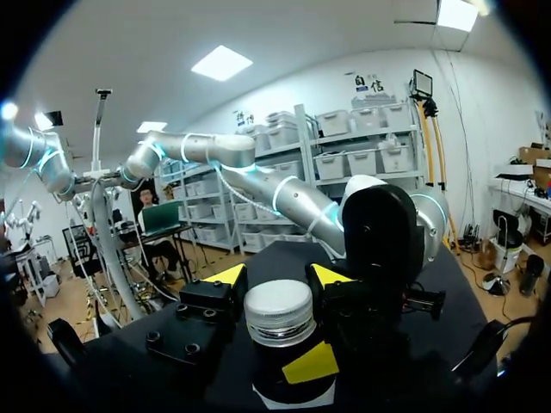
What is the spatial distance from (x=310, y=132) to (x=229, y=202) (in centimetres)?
145.4

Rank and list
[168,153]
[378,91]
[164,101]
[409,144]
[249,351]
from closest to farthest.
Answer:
1. [249,351]
2. [168,153]
3. [409,144]
4. [378,91]
5. [164,101]

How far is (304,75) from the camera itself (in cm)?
204.8

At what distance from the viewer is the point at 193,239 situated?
2.960m

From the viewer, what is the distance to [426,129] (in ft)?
3.434

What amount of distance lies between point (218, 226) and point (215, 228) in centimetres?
5.2

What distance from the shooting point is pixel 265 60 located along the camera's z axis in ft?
5.895

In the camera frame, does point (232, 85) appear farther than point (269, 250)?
Yes

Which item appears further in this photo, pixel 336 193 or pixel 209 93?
pixel 209 93

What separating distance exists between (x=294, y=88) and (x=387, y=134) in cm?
155.9

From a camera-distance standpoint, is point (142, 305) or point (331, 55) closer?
point (142, 305)

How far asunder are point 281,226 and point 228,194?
0.920 meters

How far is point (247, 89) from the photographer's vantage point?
248.9 centimetres

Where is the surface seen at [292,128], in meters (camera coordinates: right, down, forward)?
(0.137, -0.866, 1.920)

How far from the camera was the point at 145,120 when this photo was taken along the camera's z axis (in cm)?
263.8

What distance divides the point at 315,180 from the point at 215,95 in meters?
2.264

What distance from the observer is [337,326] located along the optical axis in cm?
6.1

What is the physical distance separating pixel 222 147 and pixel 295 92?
2.242 m

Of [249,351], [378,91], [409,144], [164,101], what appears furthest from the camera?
[164,101]

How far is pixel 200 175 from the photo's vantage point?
2930 millimetres

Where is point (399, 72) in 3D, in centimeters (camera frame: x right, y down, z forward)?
(146.0, -161.7, 139.1)

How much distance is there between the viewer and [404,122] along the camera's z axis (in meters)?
1.245

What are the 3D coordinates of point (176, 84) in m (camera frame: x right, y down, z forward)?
(-1.556, -1.803, 1.932)
